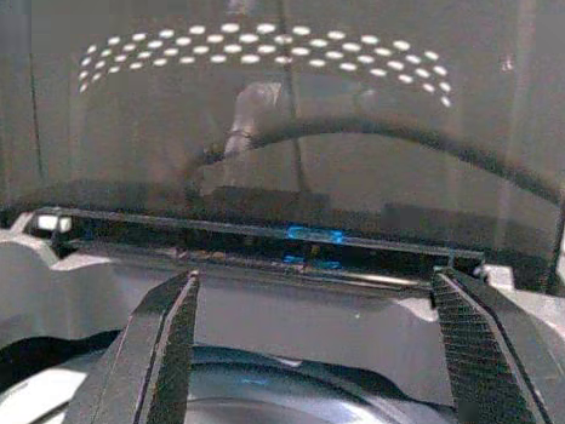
Give me the depth of the spot at [472, 419]. I need it in centimeters.

about 9.0 cm

Compared to the spot at [143, 303], how much farther from the lens is the spot at [68, 110]? I need it in centimeters.

about 28.4 cm

Does the spot at [433, 35] or the spot at [285, 222] sit farther from the camera?

the spot at [285, 222]

The spot at [152, 278] closer than 80 cm to the lens? (yes/no)

yes

If you stretched a string from the spot at [279, 371] straight to the spot at [143, 303], how long would it be? I need it in centimeters.

about 38.6 cm

